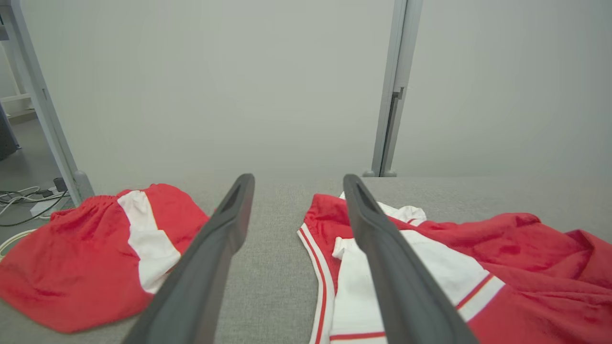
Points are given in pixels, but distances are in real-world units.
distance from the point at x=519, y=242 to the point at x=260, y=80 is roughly 24.0in
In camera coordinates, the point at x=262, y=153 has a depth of 28.2in.
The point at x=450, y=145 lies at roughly 28.3in from the camera.
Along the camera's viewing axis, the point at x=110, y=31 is 22.2in out.
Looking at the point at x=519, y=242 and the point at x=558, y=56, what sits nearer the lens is the point at x=519, y=242.
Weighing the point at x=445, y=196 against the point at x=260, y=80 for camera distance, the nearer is the point at x=445, y=196.
